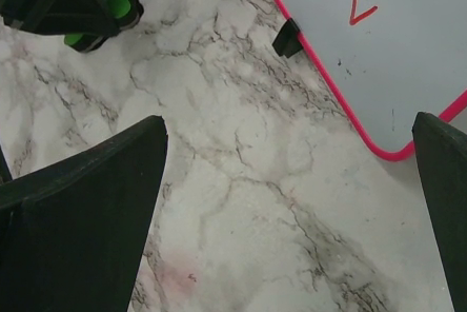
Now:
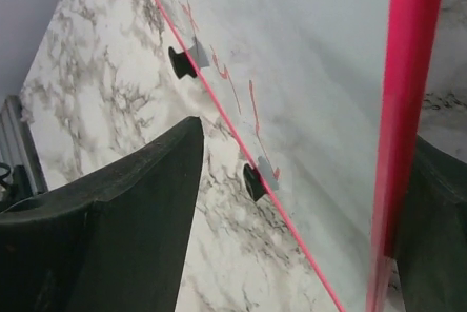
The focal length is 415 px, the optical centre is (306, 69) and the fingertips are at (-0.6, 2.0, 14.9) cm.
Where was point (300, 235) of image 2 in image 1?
[337, 83]
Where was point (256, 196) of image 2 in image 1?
[290, 49]
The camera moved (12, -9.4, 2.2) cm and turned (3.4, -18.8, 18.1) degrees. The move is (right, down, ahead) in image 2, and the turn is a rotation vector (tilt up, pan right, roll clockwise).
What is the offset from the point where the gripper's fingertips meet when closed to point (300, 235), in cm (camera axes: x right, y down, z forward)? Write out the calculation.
Match in image 1: (337, 83)
Lens distortion: small
With the camera's turn undone = (337, 83) rotated by (-3.4, 18.8, -18.1) degrees = (488, 76)
Parallax in x = 488 - 300 = 188 px
Pixels from centre = 488 - 306 = 182 px
Depth = (focal length * move right - pixels from centre * move ahead) / parallax = (415 * 12 - 182 * 2.2) / 188 = (4980 - 400.4) / 188 = 4579.6 / 188 = 24.4 cm
Right of the camera = (x - centre x) * depth / focal length = (300 - 306) * 24.4 / 415 = -0.4 cm
Down from the camera = (y - centre y) * depth / focal length = (235 - 69) * 24.4 / 415 = 9.8 cm
From the fingertips = (right, down, depth) - fingertips = (-0.4, 9.8, 24.4) - (-0.6, 2.0, 14.9) = (0.2, 7.8, 9.5) cm
Between the fingers? no
